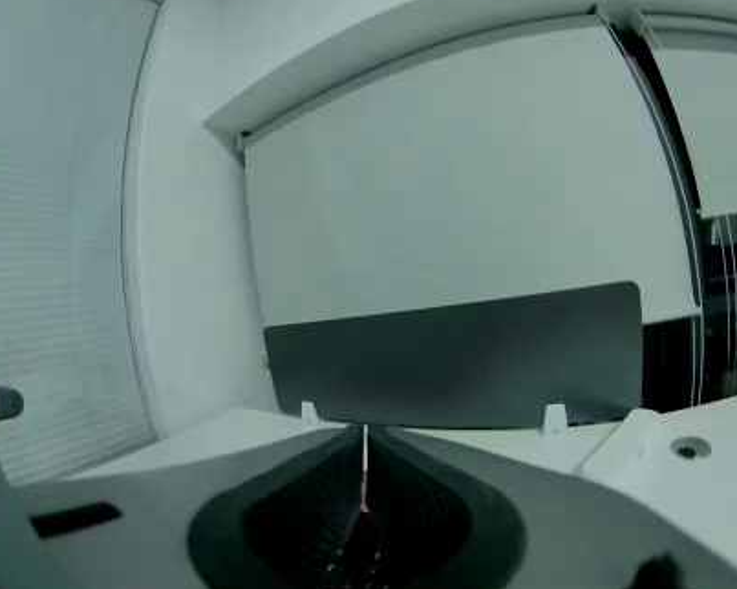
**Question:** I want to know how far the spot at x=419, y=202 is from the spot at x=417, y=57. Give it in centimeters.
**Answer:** 44.4 cm

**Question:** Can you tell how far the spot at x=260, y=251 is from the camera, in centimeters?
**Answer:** 90.1 cm

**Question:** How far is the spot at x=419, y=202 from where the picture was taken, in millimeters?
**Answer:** 673 mm

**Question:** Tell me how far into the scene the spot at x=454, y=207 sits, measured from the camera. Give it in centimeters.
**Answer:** 63.8 cm

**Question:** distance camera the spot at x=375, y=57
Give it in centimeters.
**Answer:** 67.3 cm

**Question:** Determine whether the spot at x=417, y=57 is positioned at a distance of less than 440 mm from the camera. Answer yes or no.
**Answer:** no

